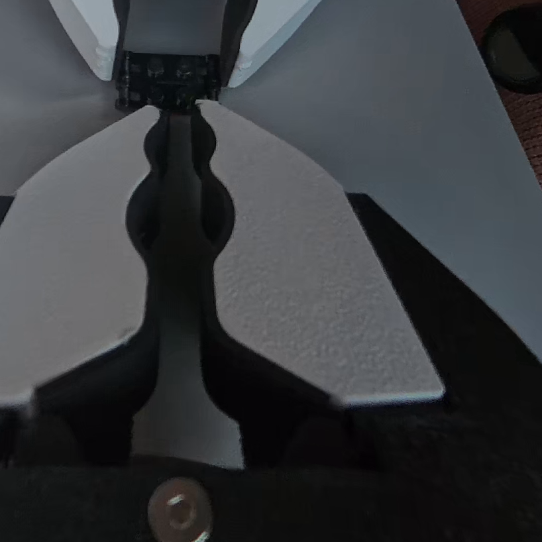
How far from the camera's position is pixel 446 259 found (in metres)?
0.17

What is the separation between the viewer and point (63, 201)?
8.8 cm

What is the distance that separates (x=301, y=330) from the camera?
0.08 metres

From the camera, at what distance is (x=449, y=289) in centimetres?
8.5

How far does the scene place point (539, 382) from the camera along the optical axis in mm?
76

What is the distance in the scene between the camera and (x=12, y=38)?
12.9cm

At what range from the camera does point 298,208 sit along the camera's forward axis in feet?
0.31

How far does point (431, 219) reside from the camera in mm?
165

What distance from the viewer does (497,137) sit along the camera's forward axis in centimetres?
17.1
